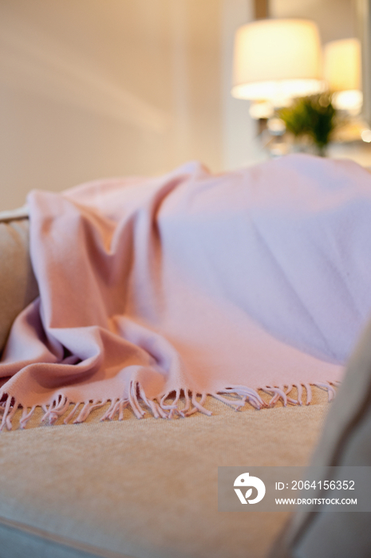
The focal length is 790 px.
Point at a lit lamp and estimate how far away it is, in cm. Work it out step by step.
Location: (277, 60)
Edge pixels: (233, 77), (320, 44)
Apparent size = √((320 - 233)² + (77 - 44)²) = 93 px
Real size ≈ 37.0 cm
Depth = focal length · real size / apparent size = 790 · 37.0 / 93 = 314.3 cm
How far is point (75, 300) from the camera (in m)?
2.062
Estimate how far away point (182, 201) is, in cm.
218.9
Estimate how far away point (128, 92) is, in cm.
348.8
